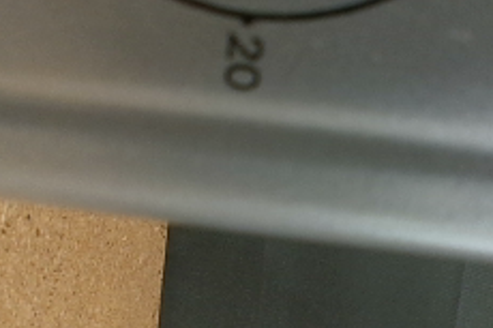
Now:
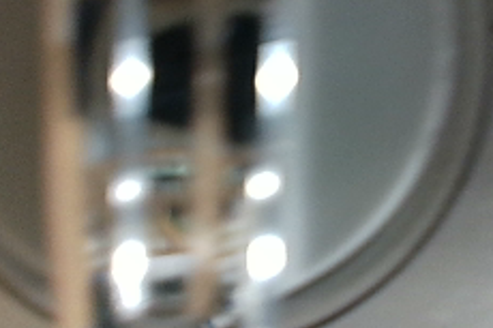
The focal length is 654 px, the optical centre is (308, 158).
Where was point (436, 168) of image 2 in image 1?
out of view
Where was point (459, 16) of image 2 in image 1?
out of view
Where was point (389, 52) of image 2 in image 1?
out of view
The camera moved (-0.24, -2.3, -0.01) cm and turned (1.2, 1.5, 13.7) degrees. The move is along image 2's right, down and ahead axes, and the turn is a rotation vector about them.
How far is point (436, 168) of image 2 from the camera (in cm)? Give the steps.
Match in image 1: out of view, so can't triangulate
Depth by eye ~ 5.1 cm
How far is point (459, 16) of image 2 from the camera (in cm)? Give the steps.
Match in image 1: out of view, so can't triangulate
Depth by eye ~ 5.0 cm
